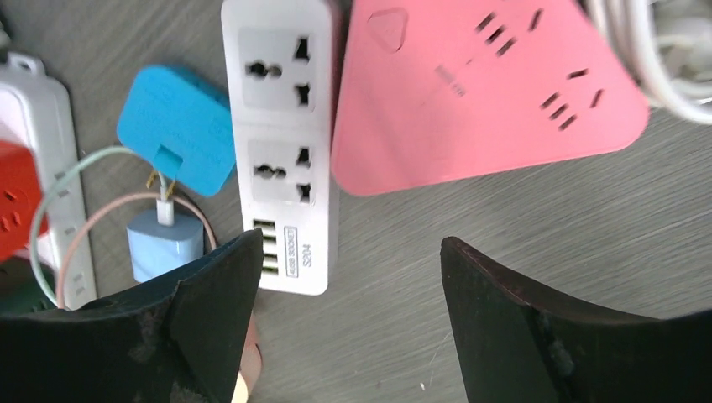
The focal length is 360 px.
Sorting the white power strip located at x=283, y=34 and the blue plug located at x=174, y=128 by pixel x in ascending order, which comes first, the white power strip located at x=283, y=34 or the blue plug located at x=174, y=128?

The blue plug.

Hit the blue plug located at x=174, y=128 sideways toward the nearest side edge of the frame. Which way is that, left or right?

Left.

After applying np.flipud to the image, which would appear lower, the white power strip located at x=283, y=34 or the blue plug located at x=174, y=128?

The white power strip.

